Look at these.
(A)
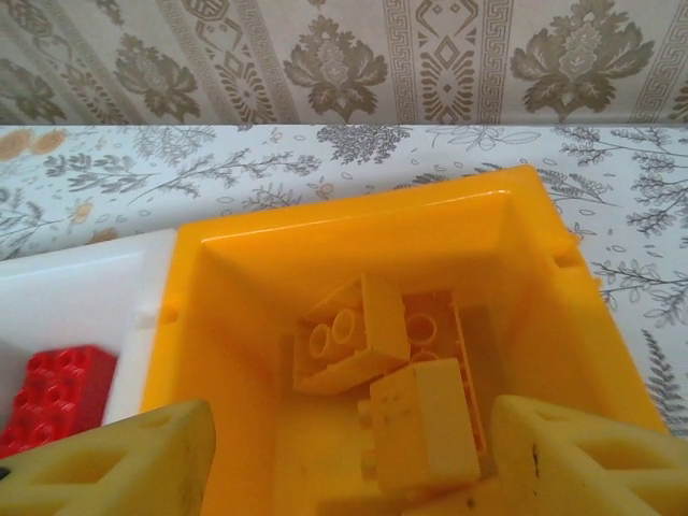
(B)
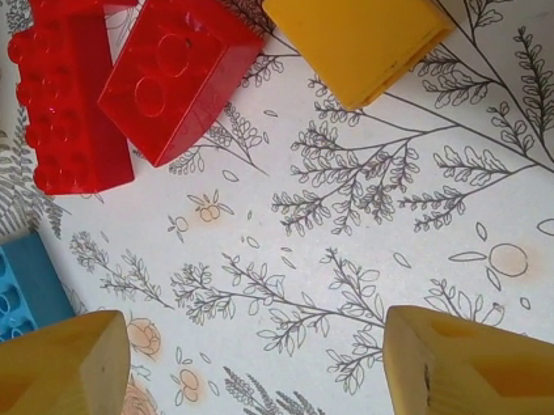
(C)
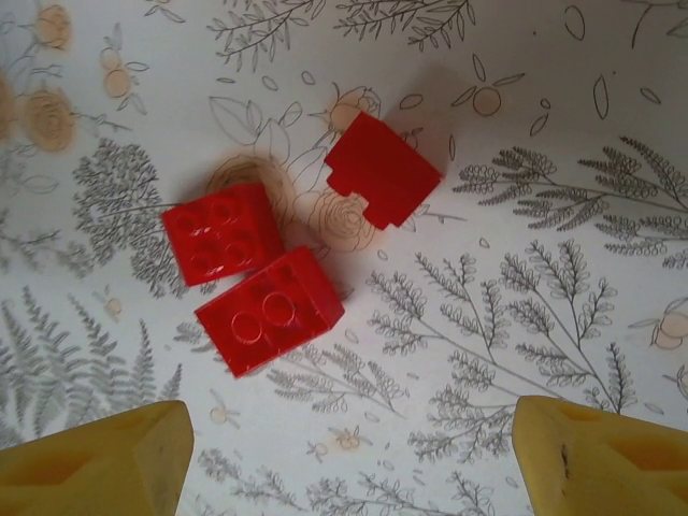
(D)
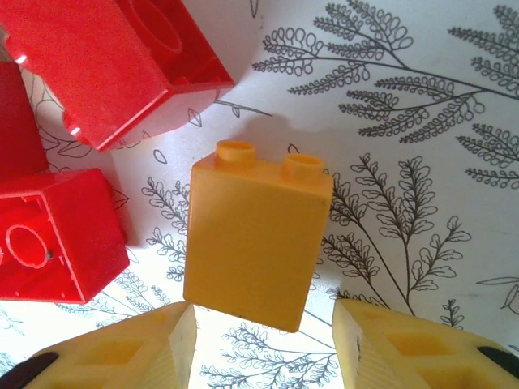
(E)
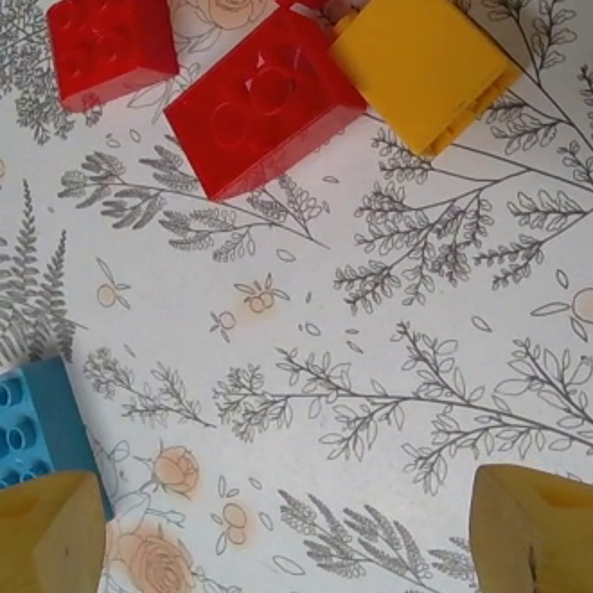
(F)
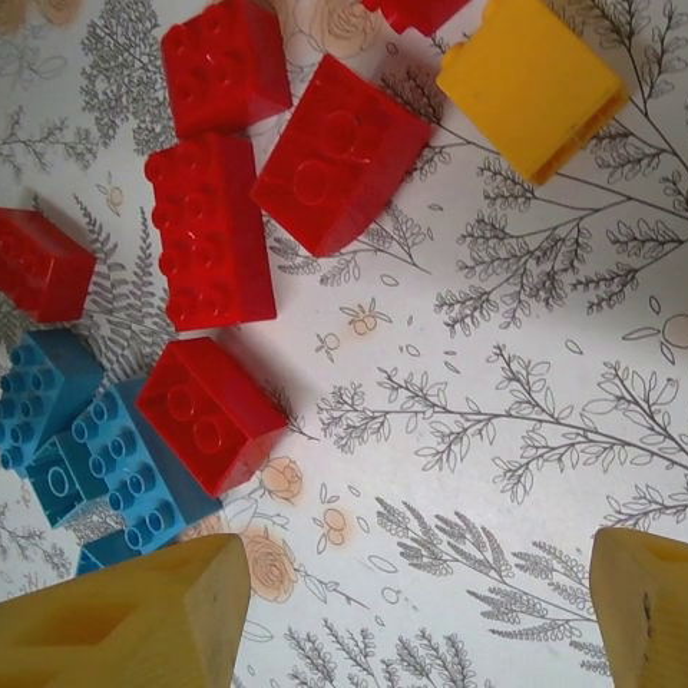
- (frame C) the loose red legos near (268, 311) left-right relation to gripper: Left
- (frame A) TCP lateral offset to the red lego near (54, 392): Left 5.2 inches
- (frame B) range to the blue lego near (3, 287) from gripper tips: 7.0 inches
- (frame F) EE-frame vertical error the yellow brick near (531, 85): Up 2.8 inches
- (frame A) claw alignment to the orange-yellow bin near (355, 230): Right 0.1 inches / up 0.9 inches
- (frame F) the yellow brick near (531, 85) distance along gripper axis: 3.3 inches
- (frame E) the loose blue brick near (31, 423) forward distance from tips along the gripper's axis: 5.1 inches
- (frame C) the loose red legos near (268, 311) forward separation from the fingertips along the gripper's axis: 2.5 inches
